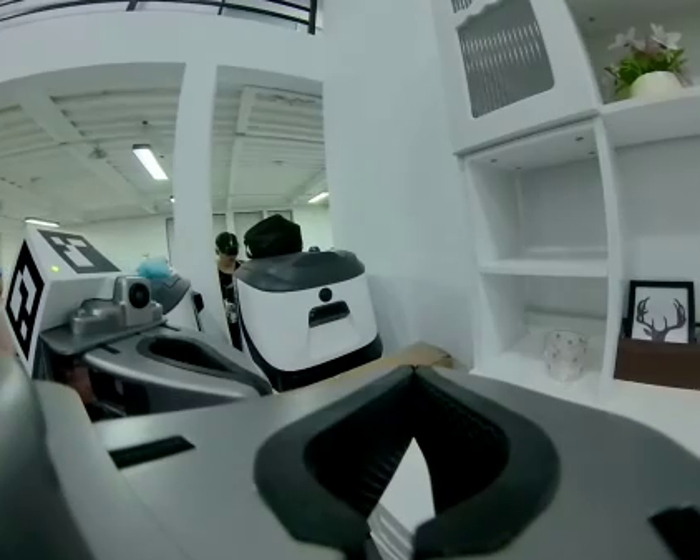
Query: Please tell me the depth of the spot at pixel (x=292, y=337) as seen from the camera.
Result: about 91.8 centimetres
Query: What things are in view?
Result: There are gripper jaws, another gripper with a camera, a marker cube, a black and white machine, a person in a cap, and white shelves with a flowering plant, a clear cup and a framed antler picture.
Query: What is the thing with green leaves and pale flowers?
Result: It is a potted plant in a light-coloured pot.
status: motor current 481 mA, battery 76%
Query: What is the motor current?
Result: The motor current is 481 mA.
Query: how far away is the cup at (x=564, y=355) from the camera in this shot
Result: about 37.2 centimetres
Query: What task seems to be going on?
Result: Unclear; the gripper isn't visibly holding anything.
